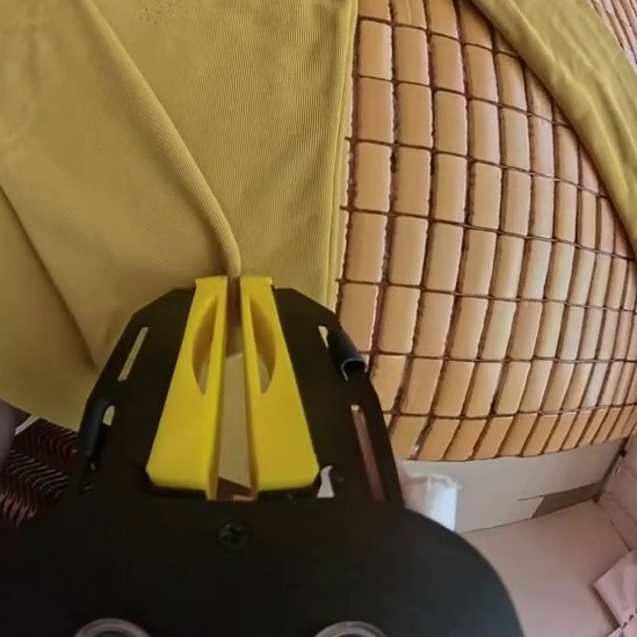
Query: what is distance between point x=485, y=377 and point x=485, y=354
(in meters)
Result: 0.015
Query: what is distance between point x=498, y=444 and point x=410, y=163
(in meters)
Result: 0.192
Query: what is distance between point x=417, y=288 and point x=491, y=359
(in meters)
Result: 0.069
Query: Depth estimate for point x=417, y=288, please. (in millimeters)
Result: 175
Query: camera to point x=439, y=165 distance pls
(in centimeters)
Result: 16.0
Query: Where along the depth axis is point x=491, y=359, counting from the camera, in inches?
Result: 7.5
